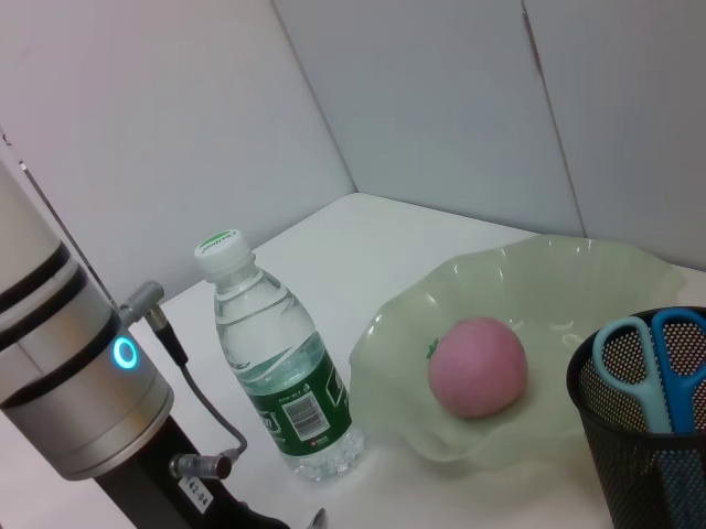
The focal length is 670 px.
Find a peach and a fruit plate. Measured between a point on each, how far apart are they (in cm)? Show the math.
Peach: at (477, 367), depth ≈ 41.9 cm
Fruit plate: at (618, 277), depth ≈ 46.1 cm
Difference across the image ≈ 11.8 cm
Depth difference = 46.1 - 41.9 = 4.2 cm
Total distance = √(difference across the image² + depth difference²) = √(11.8² + 4.2²) = 12.5 cm
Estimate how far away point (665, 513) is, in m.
0.28
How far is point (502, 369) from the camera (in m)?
0.42
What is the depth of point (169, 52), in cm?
79.6
